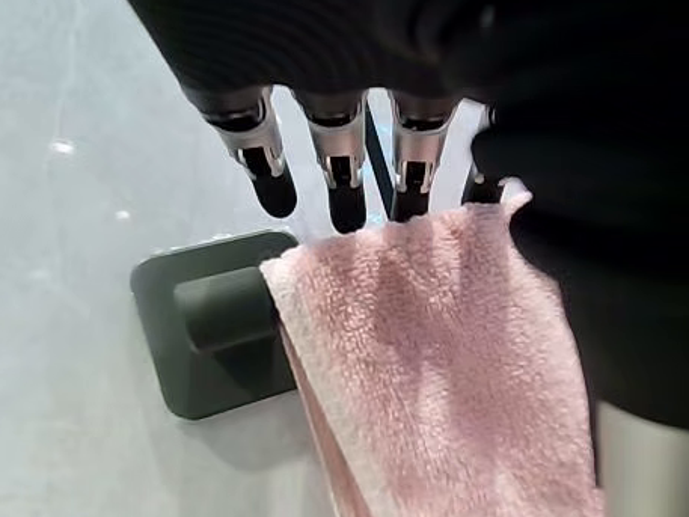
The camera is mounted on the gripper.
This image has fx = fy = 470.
Estimate how far from the lens the point at (x=445, y=249) is.
A: 0.376 metres
B: 0.187 metres
C: 0.755 metres
D: 0.093 metres
B
I'd like the distance from the camera to the point at (x=252, y=461).
A: 0.114 metres
B: 0.206 metres
B
Could you tell me how far apart the point at (x=409, y=211) and the point at (x=252, y=461) really are?
A: 0.129 metres
B: 0.194 metres
A
For this photo, is the point at (x=323, y=422) or the point at (x=62, y=53) closer to the camera?
A: the point at (x=62, y=53)
B: the point at (x=323, y=422)
B
Taking 0.29 metres as the threshold, is the point at (x=409, y=211) beyond it from the camera?
A: No
B: Yes
A
What's the camera depth reading for the point at (x=478, y=365)?
A: 0.177 metres
B: 0.379 metres
A
Camera distance of the point at (x=447, y=418)?
A: 0.101 metres
B: 0.169 metres
C: 0.281 metres
B
